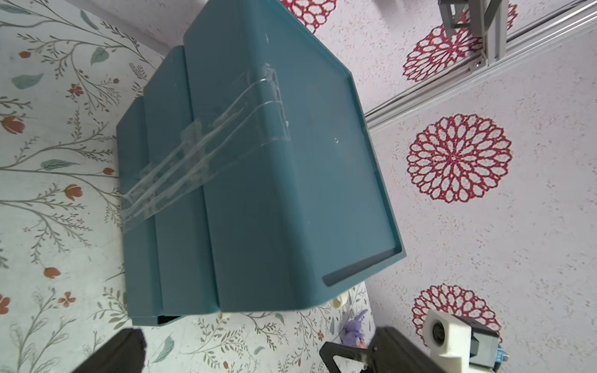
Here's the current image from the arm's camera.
Operator: In three-dimensional space, how far apart are the spot at [499, 46] and the spot at [143, 255] in mm? Reply in plain English.
Robot: Looks like 753 millimetres.
Operator: i need the depth for the spot at [477, 180]
Answer in mm. Reply in plain English.
Robot: 670 millimetres.
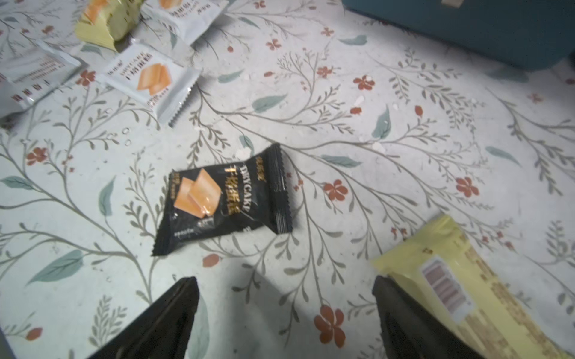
Operator: In three-dimensional space, how far apart are the spot at [298, 312] and the spot at [258, 146] in mm? Reply in plain English.
Robot: Looks like 107 millimetres.
Operator: i need the depth for the spot at [471, 44]
Answer in mm. Reply in plain English.
Robot: 175 millimetres.
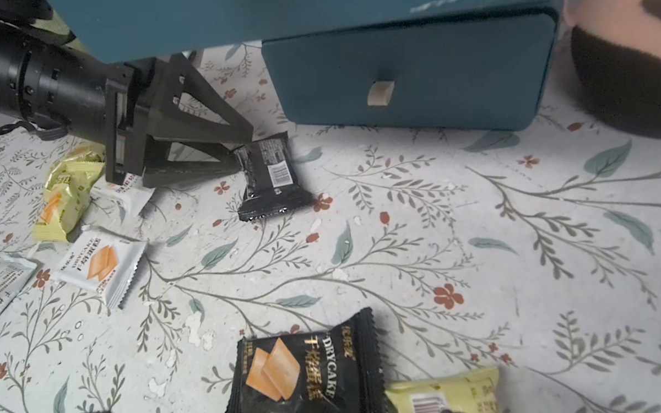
Operator: In three-dimensional space, how far apart are the spot at [649, 185] and the spot at [314, 260] in mm? Reply in plain English.
Robot: Looks like 188 millimetres.
Operator: i need the depth for the spot at [519, 119]
Answer in mm. Reply in plain English.
Robot: 264 millimetres.
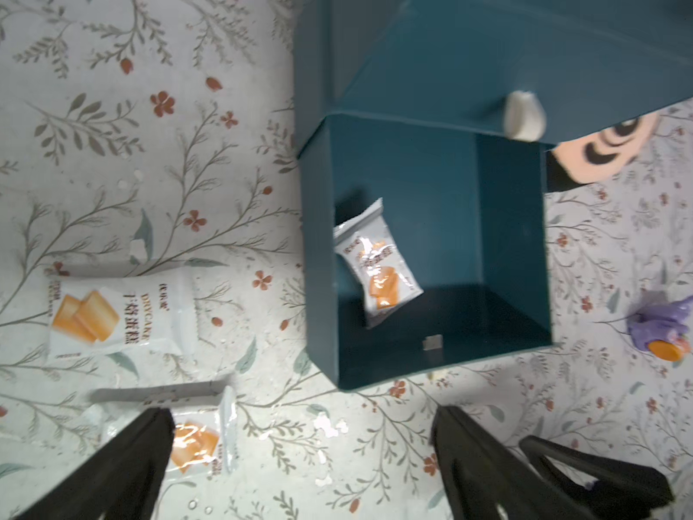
Operator: In three-dimensional space, how far apart are the spot at [638, 52] and the spot at [193, 496] in mm? Reply in plain English.
Robot: Looks like 322 millimetres.
Operator: i need the depth for the spot at [193, 496]
Answer in mm. Reply in plain English.
Robot: 185 millimetres.
